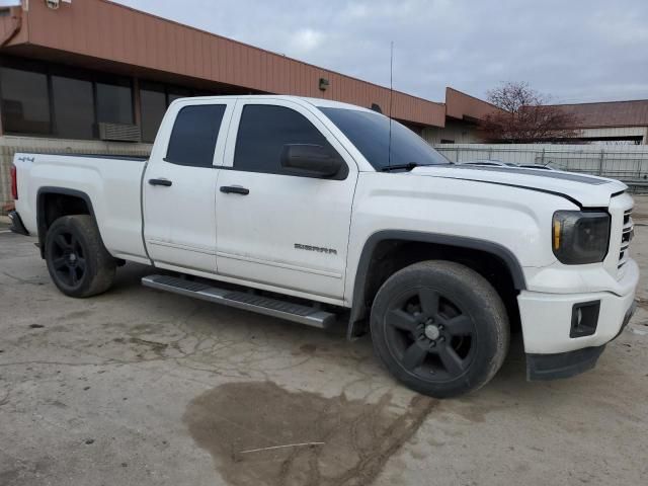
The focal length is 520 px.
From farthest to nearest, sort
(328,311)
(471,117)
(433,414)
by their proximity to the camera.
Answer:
(471,117) > (328,311) > (433,414)

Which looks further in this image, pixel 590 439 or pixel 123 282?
pixel 123 282

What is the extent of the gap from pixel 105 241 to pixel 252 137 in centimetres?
196

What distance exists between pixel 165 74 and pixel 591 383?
1272 centimetres

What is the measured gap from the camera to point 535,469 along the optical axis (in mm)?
2566

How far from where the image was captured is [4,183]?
11328 mm

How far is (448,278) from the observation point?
10.1 ft

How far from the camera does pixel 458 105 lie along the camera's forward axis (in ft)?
102

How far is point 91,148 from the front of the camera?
1292 cm

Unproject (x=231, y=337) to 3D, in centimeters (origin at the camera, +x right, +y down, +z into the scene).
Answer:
(-77, 79, 430)

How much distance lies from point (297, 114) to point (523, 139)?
3570 cm

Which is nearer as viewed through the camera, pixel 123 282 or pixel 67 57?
pixel 123 282

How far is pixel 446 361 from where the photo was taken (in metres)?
3.15

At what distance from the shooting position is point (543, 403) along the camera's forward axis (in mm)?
3275

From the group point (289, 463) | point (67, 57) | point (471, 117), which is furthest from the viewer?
point (471, 117)

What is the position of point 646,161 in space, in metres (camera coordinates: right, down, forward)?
(14.90, -3.77, 23.86)

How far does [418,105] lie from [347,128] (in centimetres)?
2396

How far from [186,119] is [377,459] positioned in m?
3.16

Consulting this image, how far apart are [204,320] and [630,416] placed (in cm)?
337

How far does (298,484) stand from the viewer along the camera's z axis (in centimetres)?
241

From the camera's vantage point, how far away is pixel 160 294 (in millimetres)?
5574

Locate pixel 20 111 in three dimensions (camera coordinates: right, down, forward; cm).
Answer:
(-675, -292, 1149)
